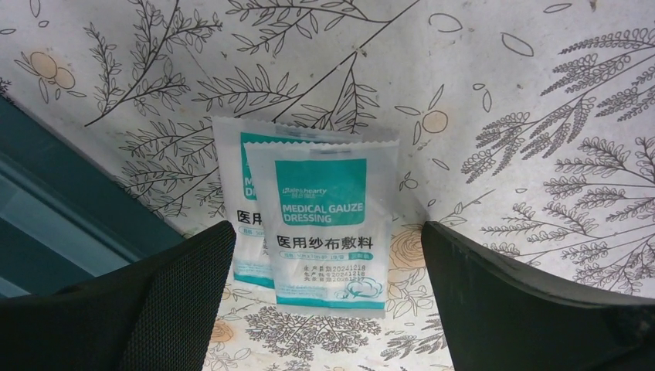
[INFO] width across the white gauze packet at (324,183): 2.2 inches
